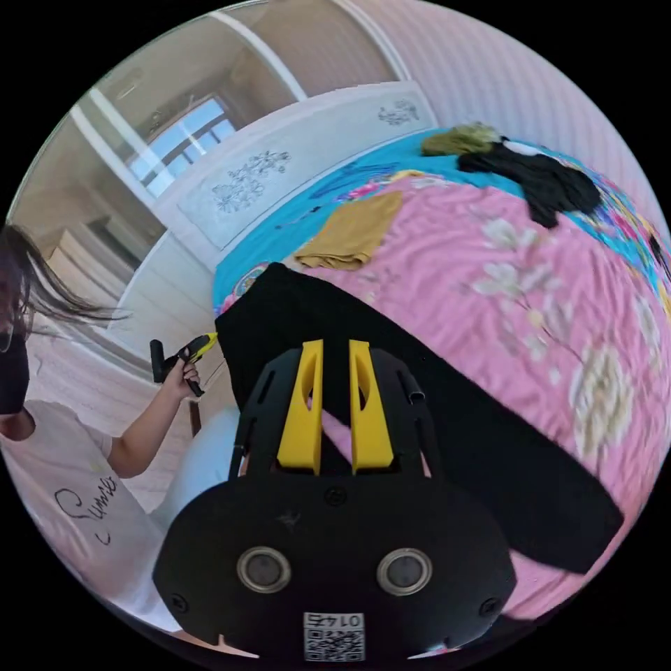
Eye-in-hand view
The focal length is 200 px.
- Are the camera and the folded mustard garment less than 10 in apart? Write 1 for yes and 0 for no.
- 0
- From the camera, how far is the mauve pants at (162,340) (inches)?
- No mauve pants in view, so I can't say.
- what is distance between the surface at (306,211) and the black long pants at (475,426)
Report lengths in inches.
- 38.0 in
